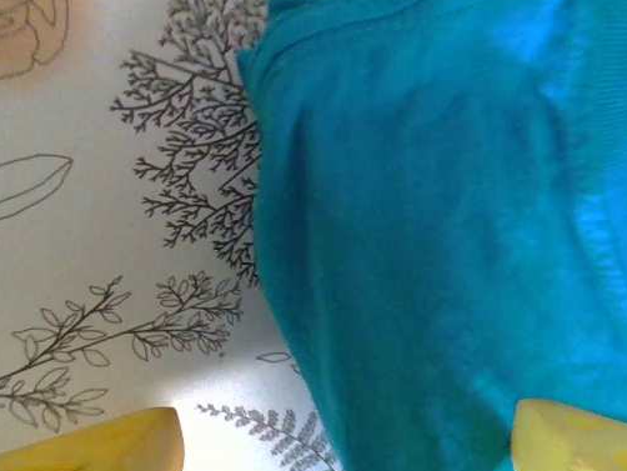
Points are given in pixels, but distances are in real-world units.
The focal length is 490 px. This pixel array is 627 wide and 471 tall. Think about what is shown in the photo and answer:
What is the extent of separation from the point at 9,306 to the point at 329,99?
67 millimetres

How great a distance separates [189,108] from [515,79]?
0.206 feet

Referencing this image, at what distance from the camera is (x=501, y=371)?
98 mm

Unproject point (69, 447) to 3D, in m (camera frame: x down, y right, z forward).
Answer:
(0.033, -0.038, 0.076)

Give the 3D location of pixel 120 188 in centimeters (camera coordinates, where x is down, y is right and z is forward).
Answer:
(-0.9, -3.5, 9.1)

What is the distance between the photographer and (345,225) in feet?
0.303

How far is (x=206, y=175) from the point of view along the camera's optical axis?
0.097 metres

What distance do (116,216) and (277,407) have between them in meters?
0.055

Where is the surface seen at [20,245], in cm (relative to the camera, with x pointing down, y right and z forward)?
(0.2, -5.0, 8.6)

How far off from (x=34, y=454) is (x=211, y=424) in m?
0.038

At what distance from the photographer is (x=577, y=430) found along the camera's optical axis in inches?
2.91

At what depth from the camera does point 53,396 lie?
0.301 feet

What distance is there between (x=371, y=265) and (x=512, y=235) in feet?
0.097

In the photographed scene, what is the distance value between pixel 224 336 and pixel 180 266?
18mm

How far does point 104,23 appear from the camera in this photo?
0.086 meters

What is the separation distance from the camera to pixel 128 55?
0.088 metres

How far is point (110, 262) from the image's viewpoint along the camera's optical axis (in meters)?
0.092

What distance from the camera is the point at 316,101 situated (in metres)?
0.089
